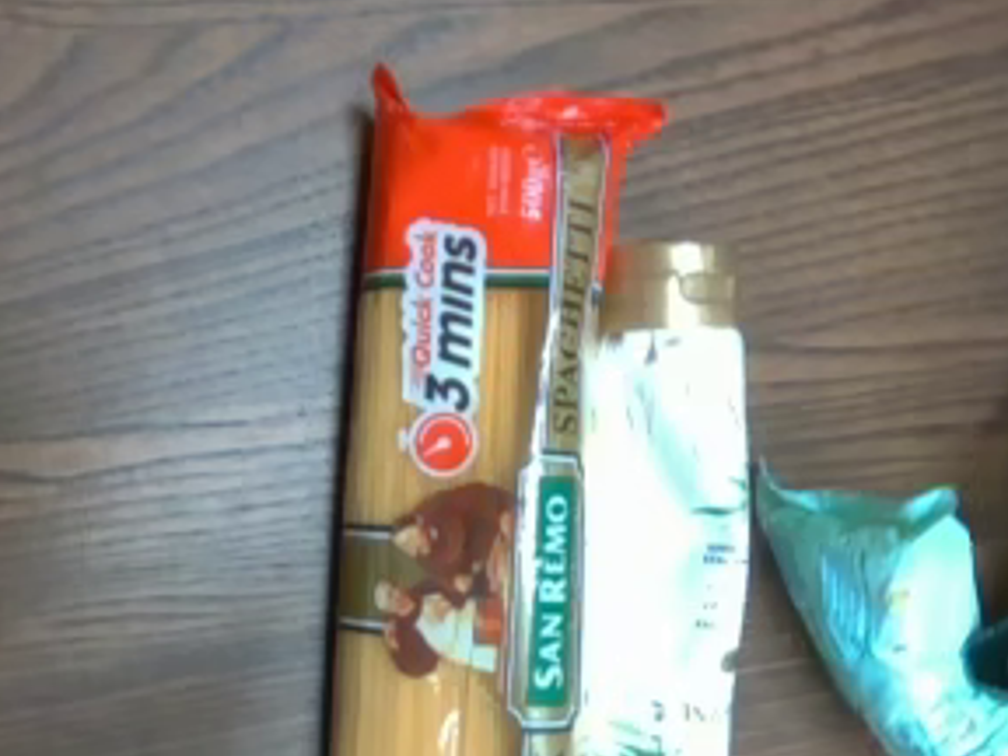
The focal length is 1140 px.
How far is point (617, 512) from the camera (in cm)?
34.7
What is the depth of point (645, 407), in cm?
34.6
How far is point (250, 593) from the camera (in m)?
0.359
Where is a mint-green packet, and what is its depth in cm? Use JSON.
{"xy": [873, 554], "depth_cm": 36.6}
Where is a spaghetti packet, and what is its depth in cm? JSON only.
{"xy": [498, 173], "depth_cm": 33.3}
